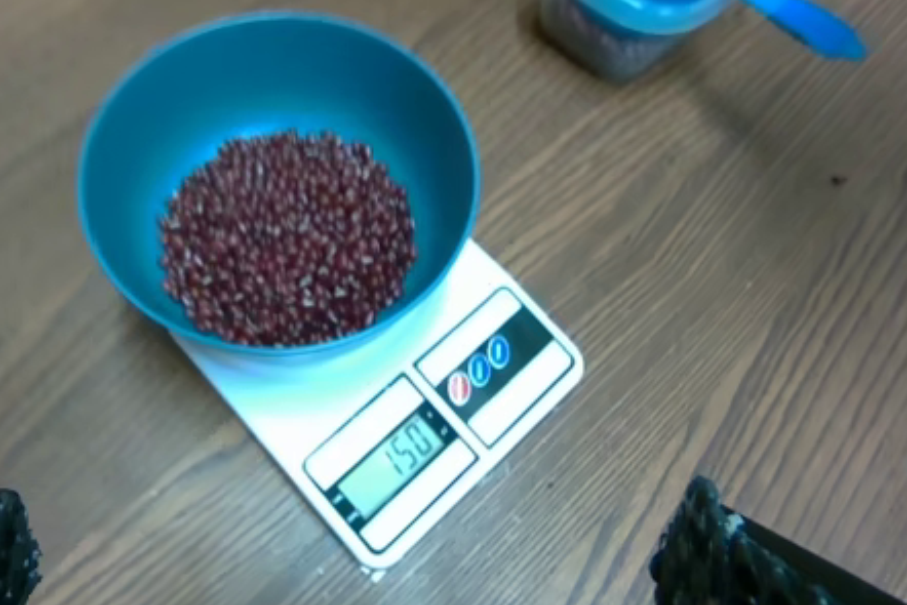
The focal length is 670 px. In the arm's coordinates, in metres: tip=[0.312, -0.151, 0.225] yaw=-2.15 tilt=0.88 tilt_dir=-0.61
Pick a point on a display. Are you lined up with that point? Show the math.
Display: pixel (409, 458)
Spot straight below the gripper: (334, 572)
Offset right in the picture ~ 0.034 m
Offset up in the picture ~ 0.051 m
Picture right, in the arm's axes = (cos(yaw), sin(yaw)) = (cos(-2.15), sin(-2.15)) = (-0.547, -0.837)
Picture up, in the arm's axes = (-sin(yaw), cos(yaw)) = (0.837, -0.547)
Move = offset right * picture right + offset up * picture up = 0.034 * (-0.547, -0.837) + 0.051 * (0.837, -0.547) = (0.024, -0.056) m
New position = tip + move = (0.312, -0.151) + (0.024, -0.056) = (0.336, -0.207) m
Distance to move = sqrt(0.024**2 + (-0.056)**2) = 0.061 m
Lined up (within 0.02 m)? 0.061 >= 0.02, so no
